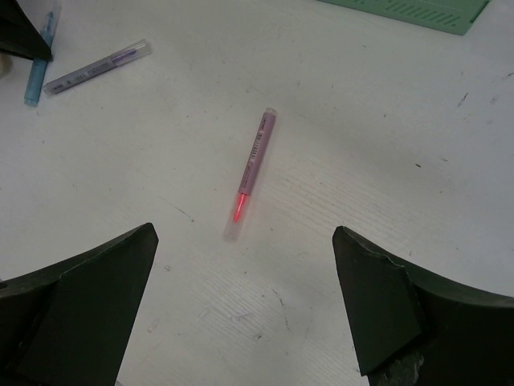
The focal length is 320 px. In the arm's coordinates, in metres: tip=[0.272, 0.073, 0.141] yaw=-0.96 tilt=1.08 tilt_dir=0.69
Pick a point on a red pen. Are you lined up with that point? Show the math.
Red pen: pixel (254, 166)
Spot straight below the gripper: (270, 243)
Gap right in the image ≈ -0.012 m
Gap up in the image ≈ 0.066 m
Image right, in the arm's axes = (cos(yaw), sin(yaw)) = (cos(-0.96), sin(-0.96)) = (0.574, -0.819)
Image up, in the arm's axes = (-sin(yaw), cos(yaw)) = (0.819, 0.574)
Move = gap right × image right + gap up × image up = -0.012 × (0.574, -0.819) + 0.066 × (0.819, 0.574) = (0.047, 0.048) m
New position = tip + move = (0.272, 0.073) + (0.047, 0.048) = (0.319, 0.121) m
Distance to move = √(0.047² + 0.048²) = 0.067 m
Lined up (within 0.02 m)? 0.067 ≥ 0.02, so no
